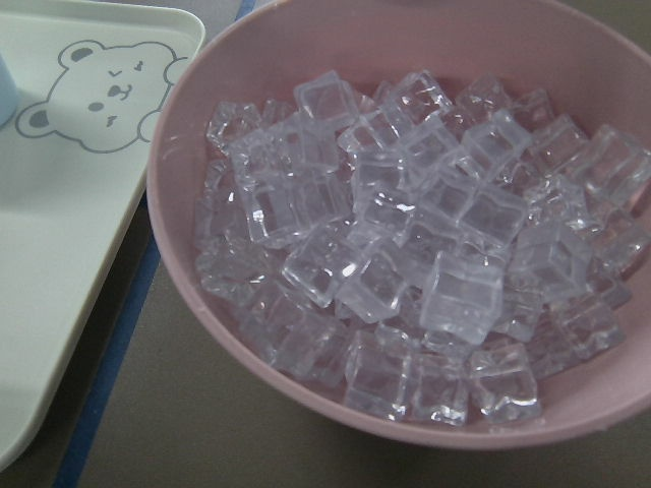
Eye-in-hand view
distance camera the point at column 57, row 95
In inches, please. -> 12.2 inches
In this picture, how far from the camera is the point at column 46, row 263? In inches, please. -> 9.7 inches
Measure the point at column 23, row 138 to the point at column 57, row 95, straight line. In inches, please. -> 1.5 inches
I'm wondering how far the point at column 46, row 263 is from the point at column 26, row 105. In inches, please. -> 4.9 inches
Which is closer to where the photo was taken from, the point at column 26, row 105 or the point at column 429, row 287? -> The point at column 429, row 287
What depth does the camera see the point at column 23, row 138 at? In inches, please. -> 11.4 inches
Need depth of the point at column 109, row 114 from the camera. In inches, please. -> 11.8 inches
